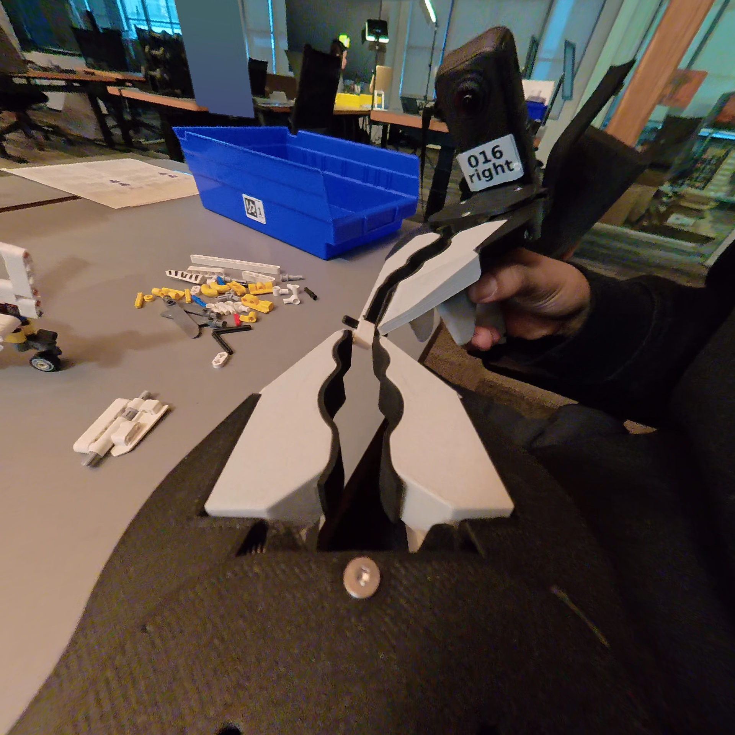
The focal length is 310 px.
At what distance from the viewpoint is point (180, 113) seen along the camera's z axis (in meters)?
1.98

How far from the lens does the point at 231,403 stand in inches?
8.44

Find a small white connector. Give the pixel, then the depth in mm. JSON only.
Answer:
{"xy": [364, 332], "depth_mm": 149}

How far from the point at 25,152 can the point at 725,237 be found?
7.00m

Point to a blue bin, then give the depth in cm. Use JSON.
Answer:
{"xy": [302, 187], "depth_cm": 34.8}

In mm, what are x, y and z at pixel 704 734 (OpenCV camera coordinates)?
(102, 111, 94)

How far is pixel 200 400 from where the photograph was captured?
213 millimetres

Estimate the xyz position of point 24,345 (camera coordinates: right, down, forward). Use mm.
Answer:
(-221, -14, 199)

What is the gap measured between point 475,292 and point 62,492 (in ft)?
0.83

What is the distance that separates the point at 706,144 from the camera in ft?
11.25

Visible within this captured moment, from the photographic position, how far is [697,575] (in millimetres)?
126

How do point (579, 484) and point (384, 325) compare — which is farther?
point (579, 484)

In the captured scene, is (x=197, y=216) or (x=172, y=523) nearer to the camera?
(x=172, y=523)

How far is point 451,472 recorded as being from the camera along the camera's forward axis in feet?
0.24

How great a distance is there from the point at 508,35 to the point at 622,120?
261.3 centimetres

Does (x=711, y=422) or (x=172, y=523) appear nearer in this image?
(x=172, y=523)

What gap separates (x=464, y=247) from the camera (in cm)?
16.8

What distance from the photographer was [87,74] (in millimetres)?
2995

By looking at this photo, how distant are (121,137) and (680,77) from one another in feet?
21.91
